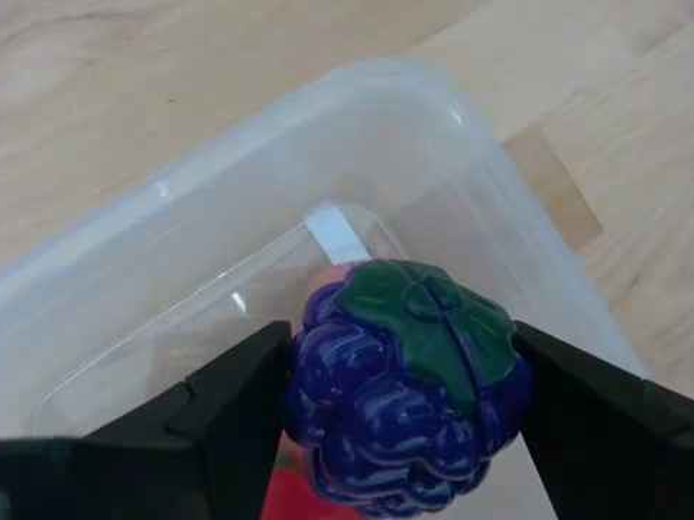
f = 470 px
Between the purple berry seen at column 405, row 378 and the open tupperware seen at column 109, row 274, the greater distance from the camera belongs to the open tupperware.
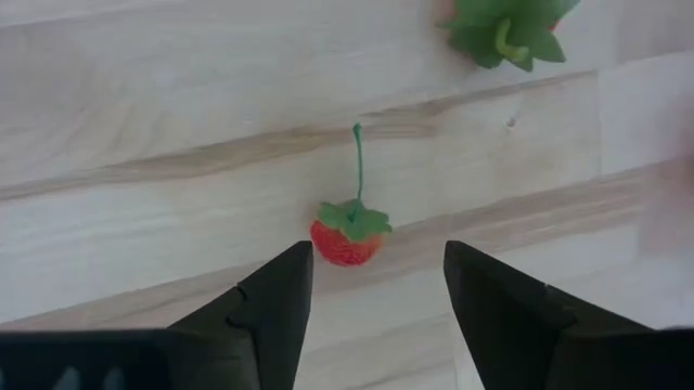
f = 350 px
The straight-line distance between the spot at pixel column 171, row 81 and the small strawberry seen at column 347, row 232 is 0.079 m.
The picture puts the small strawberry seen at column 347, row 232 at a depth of 0.125 m.
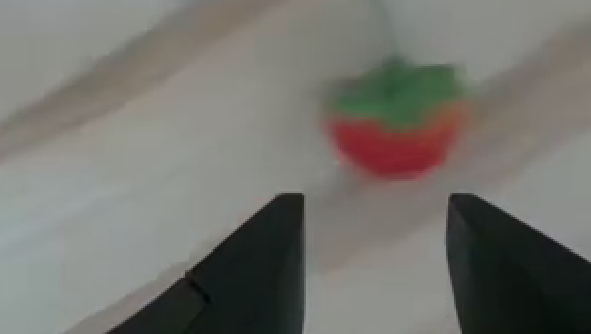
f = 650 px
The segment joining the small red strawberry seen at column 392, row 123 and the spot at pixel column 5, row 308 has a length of 0.096 m.
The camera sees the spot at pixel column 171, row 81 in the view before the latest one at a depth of 0.118 m.
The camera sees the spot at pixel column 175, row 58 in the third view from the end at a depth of 0.156 m.
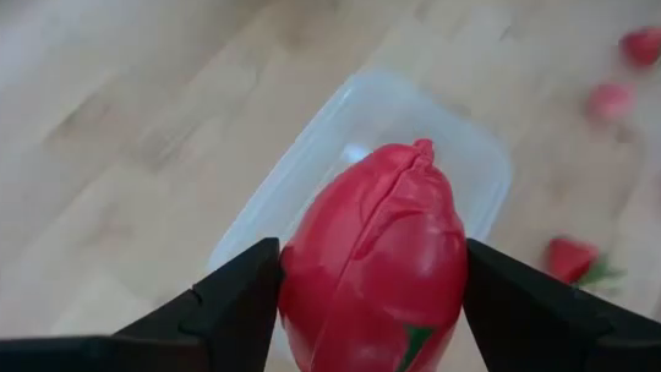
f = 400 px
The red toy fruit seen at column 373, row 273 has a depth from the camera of 0.084 m.
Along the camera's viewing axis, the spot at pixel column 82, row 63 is 0.293 m out.
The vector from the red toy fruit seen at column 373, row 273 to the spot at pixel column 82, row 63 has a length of 0.304 m.
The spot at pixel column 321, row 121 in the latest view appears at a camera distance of 0.297 m.
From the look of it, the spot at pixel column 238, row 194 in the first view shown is 0.154 m from the camera.
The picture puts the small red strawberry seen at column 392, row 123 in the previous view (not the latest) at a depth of 0.136 m.
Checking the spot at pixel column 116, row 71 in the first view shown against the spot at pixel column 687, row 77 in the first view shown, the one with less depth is the spot at pixel column 116, row 71 in the first view shown.
